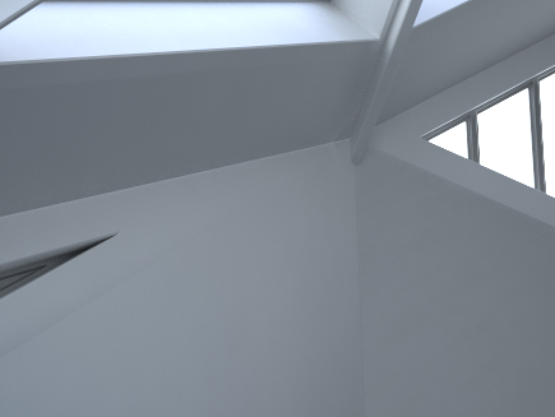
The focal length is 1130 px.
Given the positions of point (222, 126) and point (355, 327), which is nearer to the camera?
point (222, 126)

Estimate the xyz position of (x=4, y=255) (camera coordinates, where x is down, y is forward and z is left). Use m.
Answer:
(0.49, 11.63, 2.77)

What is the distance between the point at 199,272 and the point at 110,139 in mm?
2464

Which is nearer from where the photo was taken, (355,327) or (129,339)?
(129,339)

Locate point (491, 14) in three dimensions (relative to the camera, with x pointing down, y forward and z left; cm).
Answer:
(-311, 1823, -345)

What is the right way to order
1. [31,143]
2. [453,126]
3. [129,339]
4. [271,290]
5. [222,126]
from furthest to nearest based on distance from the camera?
[453,126]
[271,290]
[222,126]
[129,339]
[31,143]

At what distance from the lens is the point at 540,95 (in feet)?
66.8

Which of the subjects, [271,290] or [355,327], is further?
[355,327]

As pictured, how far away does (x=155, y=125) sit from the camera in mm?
13087

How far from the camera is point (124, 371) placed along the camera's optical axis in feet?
41.7

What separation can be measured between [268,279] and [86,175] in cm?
388

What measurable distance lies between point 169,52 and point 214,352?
4029 millimetres

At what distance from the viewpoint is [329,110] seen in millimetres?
16935

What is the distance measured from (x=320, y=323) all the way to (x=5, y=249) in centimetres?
629

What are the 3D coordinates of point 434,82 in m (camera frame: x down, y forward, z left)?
(-2.09, 18.74, -2.60)

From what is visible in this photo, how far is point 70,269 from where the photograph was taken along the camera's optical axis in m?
12.3

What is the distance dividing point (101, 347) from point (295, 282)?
445cm

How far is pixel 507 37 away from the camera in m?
19.1

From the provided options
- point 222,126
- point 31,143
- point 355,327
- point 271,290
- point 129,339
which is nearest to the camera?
point 31,143

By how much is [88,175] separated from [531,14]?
31.0ft

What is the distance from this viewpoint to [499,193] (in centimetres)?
1910

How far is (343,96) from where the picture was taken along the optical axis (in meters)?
17.0

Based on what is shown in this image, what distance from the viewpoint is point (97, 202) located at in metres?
13.0
